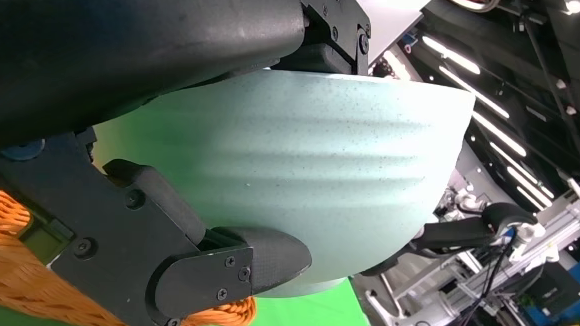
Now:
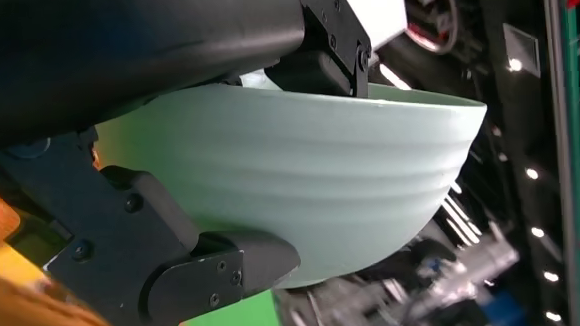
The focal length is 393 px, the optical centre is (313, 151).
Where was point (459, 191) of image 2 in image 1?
[524, 154]
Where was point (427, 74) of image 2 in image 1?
[474, 35]
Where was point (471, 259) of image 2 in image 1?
[551, 221]
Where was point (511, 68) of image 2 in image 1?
[569, 11]
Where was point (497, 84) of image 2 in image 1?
[556, 32]
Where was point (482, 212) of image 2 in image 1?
[555, 173]
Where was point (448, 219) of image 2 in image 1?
[517, 185]
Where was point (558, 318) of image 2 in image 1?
out of view
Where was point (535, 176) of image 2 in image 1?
out of view
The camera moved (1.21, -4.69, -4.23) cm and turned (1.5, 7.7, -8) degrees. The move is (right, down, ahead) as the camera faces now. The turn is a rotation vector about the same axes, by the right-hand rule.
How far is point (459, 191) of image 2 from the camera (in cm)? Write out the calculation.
Same point in image 1: (524, 154)
Lens distortion: small
Corrected for the turn = (524, 154) rotated by (-1.5, -7.7, 8) degrees = (458, 188)
Shift in y = 188 - 191 = -3 px, too small to triangulate
Estimated depth ≈ 682.1 cm
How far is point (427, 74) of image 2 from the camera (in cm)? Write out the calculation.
Same point in image 1: (474, 35)
Lens distortion: small
Corrected for the turn = (474, 35) rotated by (-1.5, -7.7, 8) degrees = (427, 70)
Shift in y = 70 - 74 = -4 px, too small to triangulate
Estimated depth ≈ 579.0 cm
